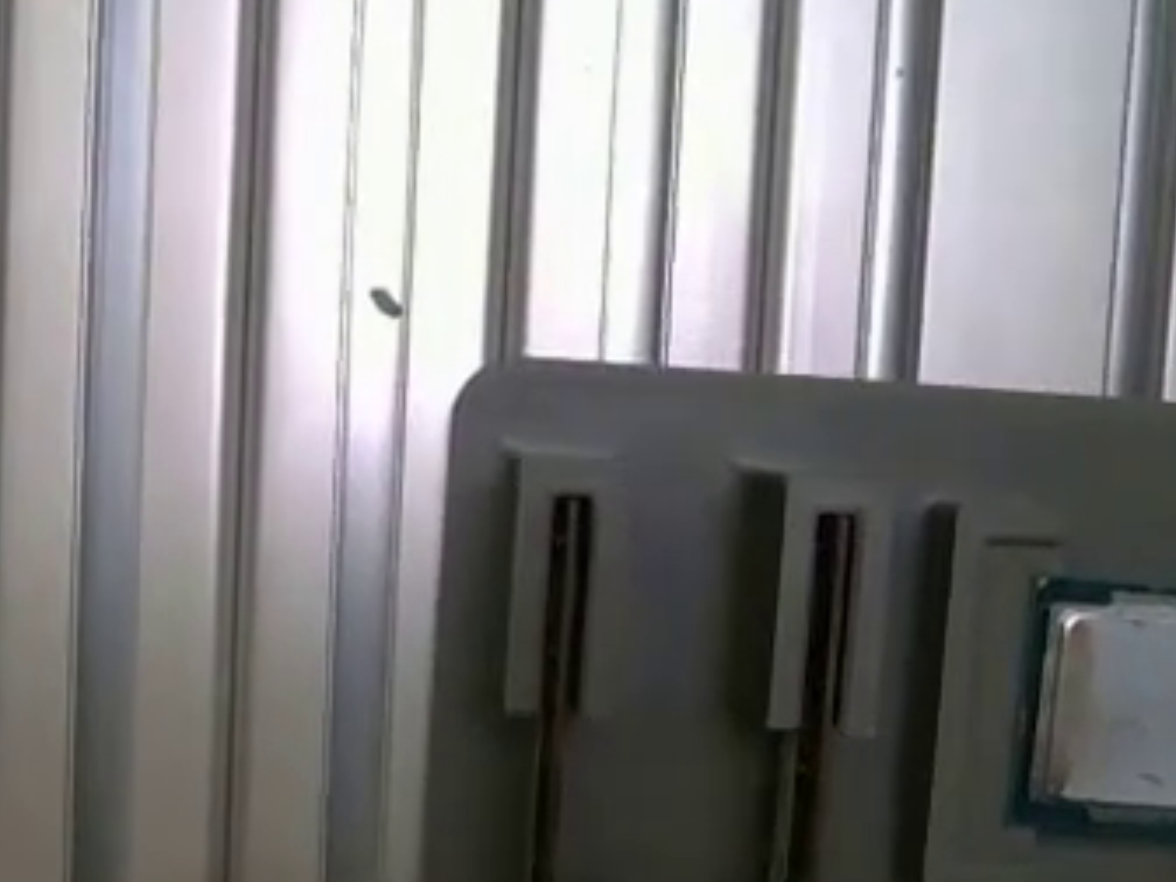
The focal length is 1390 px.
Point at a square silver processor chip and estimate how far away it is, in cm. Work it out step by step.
Location: (1142, 726)
Endpoints: (1134, 811), (1160, 595)
Span in pixels = sqrt((1160 - 1134)^2 + (811 - 595)^2) = 218 px
Actual span: about 3.2 cm
Distance = focal length * actual span / span in pixels = 1390 * 3.2 / 218 = 20.4 cm
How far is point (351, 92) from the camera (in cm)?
20.9
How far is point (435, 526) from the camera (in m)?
0.212
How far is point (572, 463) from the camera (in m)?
0.195
